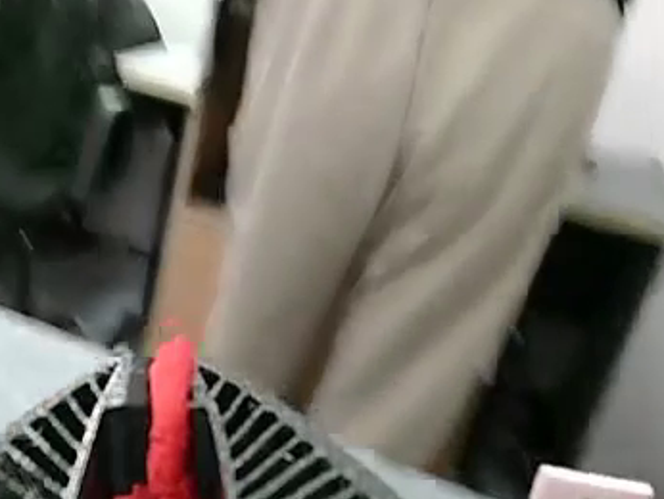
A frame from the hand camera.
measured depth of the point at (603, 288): 65in
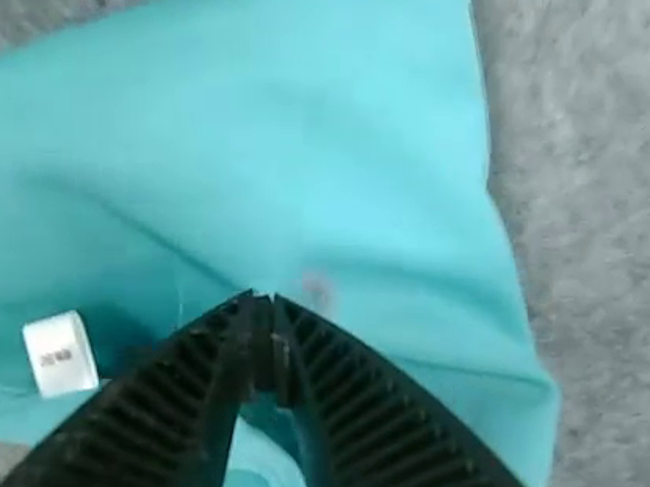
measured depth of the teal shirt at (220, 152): 6in
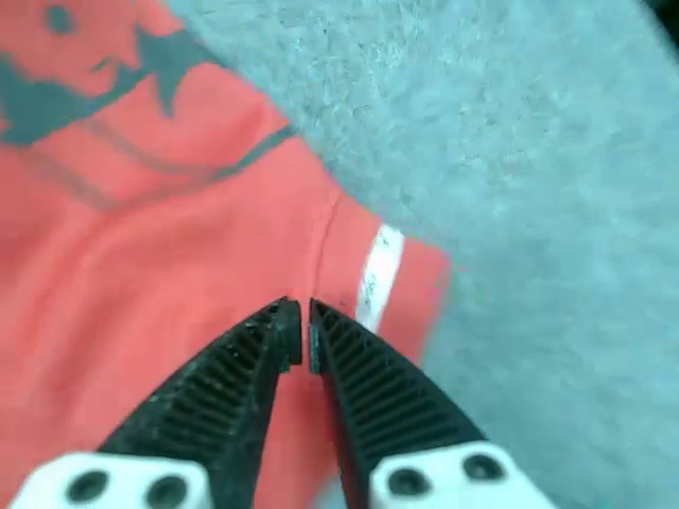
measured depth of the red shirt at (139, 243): 6in
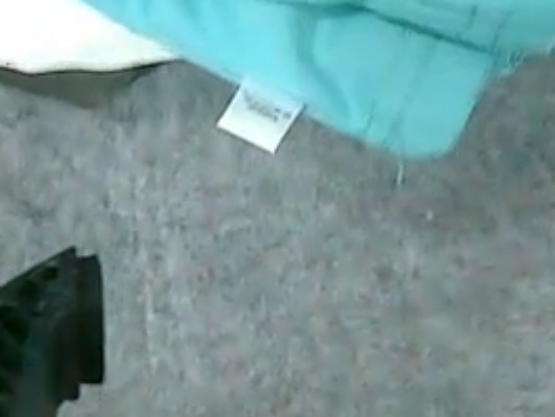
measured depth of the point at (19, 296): 5in
